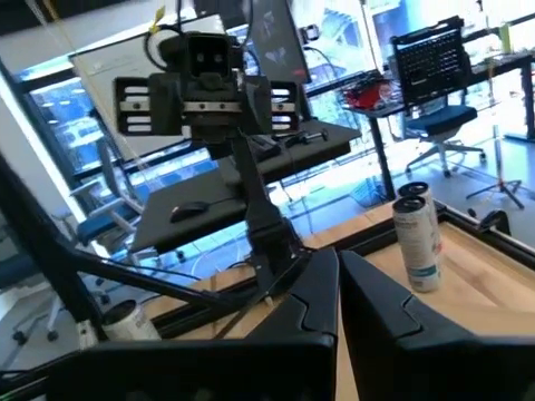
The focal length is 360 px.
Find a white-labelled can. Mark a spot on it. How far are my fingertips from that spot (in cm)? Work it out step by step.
Where the fingertips would meet: pixel (346, 261), depth ≈ 10.9 cm
White-labelled can: pixel (127, 324), depth ≈ 52.2 cm
Ahead = object depth - fingertip depth = 52.2 - 10.9 = 41.3 cm
Right of the fingertips ≈ -27.8 cm
Down from the fingertips ≈ 16.3 cm
Total distance = √(ahead² + right² + down²) = √(41.3² + (-27.8)² + 16.3²) = 52.4 cm
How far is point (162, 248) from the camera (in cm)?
106.0
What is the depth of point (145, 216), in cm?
128.2
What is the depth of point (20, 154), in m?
2.886
